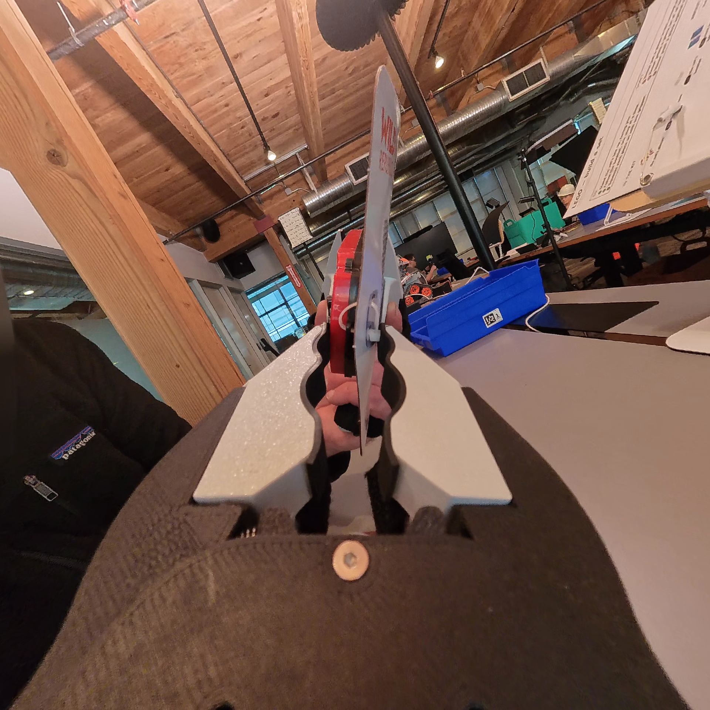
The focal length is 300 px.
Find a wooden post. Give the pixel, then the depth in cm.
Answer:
[115, 249], 78.6 cm

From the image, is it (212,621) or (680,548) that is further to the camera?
(680,548)

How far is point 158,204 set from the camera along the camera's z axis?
399.6 centimetres

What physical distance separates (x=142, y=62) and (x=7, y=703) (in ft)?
10.413

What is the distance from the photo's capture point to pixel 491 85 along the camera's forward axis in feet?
15.622

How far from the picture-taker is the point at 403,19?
3.024 m

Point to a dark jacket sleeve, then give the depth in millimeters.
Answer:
[57,442], 282 millimeters

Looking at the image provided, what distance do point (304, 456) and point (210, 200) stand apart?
537.9 centimetres

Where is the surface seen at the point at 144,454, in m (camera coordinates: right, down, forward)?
(-0.259, 0.123, 0.366)

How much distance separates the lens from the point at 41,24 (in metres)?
1.730

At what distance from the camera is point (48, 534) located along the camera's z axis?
247 millimetres

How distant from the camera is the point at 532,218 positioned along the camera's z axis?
276.9 centimetres

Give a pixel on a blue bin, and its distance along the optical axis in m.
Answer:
(480, 307), 0.665 m

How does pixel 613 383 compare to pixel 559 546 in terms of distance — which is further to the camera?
pixel 613 383

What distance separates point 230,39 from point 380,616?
12.524 ft

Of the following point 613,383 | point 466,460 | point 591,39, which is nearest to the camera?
point 466,460

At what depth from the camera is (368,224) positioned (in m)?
0.108

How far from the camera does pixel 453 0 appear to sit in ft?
10.886

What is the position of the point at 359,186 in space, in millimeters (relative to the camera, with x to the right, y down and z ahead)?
(73, -2655, 4694)

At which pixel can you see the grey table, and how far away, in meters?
(576, 403), 0.324 meters

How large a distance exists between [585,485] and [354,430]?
18.5 centimetres
